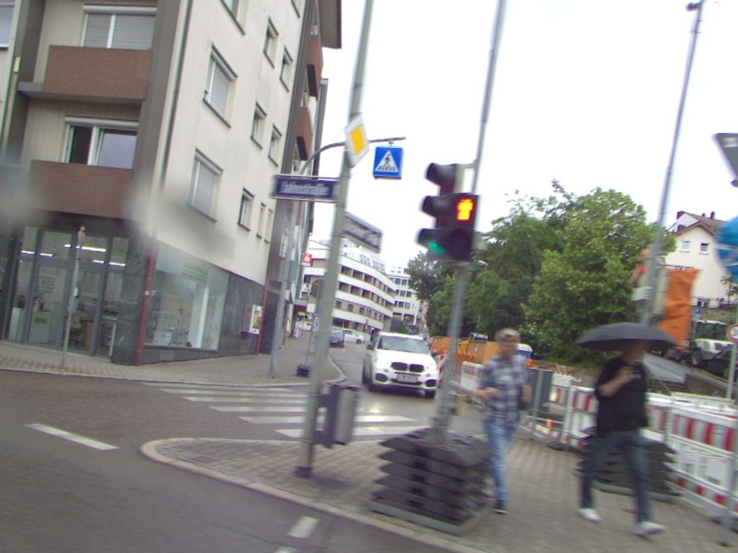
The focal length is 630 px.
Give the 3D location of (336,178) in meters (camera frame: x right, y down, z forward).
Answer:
(-0.34, -0.96, 6.62)

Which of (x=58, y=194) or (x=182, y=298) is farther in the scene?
(x=182, y=298)

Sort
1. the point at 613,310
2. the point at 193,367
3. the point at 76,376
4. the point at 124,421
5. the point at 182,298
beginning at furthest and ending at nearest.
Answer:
1. the point at 613,310
2. the point at 182,298
3. the point at 193,367
4. the point at 76,376
5. the point at 124,421

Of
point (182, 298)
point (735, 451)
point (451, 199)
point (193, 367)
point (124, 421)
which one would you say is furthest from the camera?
point (182, 298)

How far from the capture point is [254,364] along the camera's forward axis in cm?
2114

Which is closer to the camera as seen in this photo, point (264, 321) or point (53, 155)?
point (53, 155)

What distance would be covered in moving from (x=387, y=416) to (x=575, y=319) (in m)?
22.5

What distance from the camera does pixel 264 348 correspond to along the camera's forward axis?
27.2m

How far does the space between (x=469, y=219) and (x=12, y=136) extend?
15137mm

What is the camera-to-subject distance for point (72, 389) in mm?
10556

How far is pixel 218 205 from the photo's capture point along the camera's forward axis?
20.0 metres

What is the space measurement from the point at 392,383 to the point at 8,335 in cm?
1056

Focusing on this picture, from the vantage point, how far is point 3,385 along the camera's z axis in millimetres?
10038

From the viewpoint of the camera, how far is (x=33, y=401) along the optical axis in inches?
347

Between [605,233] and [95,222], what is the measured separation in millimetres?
25667

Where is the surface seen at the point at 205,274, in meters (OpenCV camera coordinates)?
(-5.08, -0.07, 19.39)

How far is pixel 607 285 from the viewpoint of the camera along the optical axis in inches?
1226

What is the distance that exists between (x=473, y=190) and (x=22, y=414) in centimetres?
627

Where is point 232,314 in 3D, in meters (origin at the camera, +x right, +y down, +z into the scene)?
(-4.87, 1.29, 22.26)

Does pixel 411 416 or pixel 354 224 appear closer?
pixel 354 224

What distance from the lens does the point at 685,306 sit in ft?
26.9

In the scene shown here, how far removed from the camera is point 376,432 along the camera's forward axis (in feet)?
33.9

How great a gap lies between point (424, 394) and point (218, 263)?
7728 millimetres
